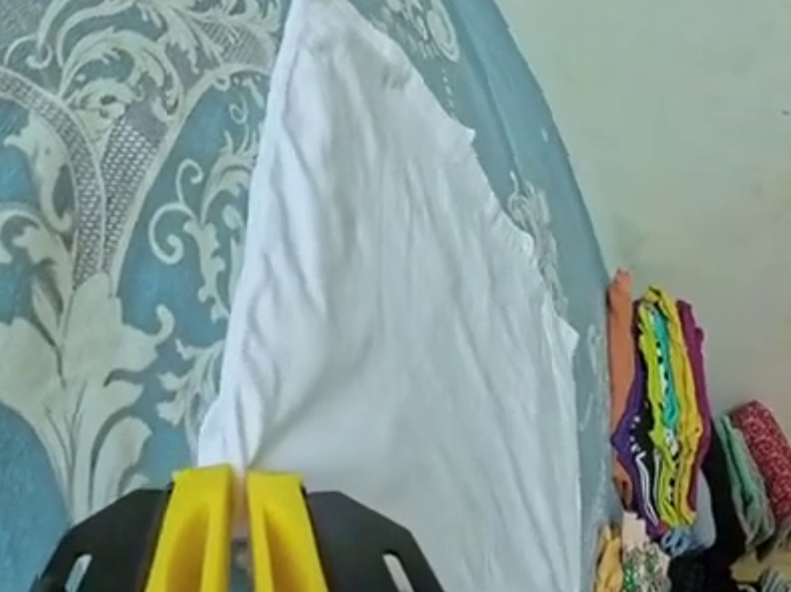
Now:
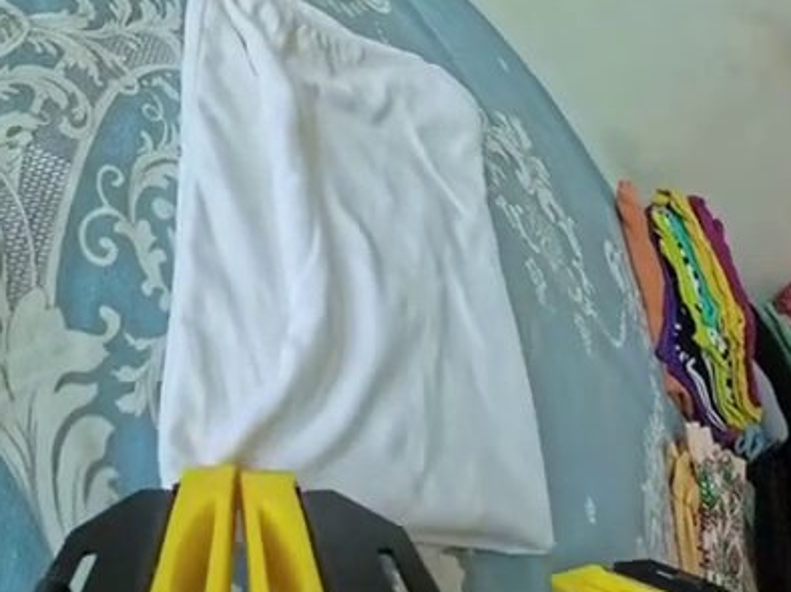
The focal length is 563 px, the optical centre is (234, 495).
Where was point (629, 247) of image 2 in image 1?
[610, 334]
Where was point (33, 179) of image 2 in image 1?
[117, 155]
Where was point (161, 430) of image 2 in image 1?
[201, 447]
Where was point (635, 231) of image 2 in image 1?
[619, 320]
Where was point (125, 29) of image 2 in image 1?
[227, 19]
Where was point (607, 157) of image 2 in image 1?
[611, 245]
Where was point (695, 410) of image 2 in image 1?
[634, 500]
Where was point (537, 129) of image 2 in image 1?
[557, 205]
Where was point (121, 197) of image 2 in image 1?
[196, 196]
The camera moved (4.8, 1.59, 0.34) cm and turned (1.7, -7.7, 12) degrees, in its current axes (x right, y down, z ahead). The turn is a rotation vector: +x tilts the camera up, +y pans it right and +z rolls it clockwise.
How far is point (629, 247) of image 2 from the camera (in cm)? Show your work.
In image 1: (610, 334)
Lens distortion: too large to triangulate
Estimated depth ≈ 111.4 cm
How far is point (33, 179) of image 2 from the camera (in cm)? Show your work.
In image 1: (117, 155)
Lens distortion: too large to triangulate
Estimated depth ≈ 25.9 cm
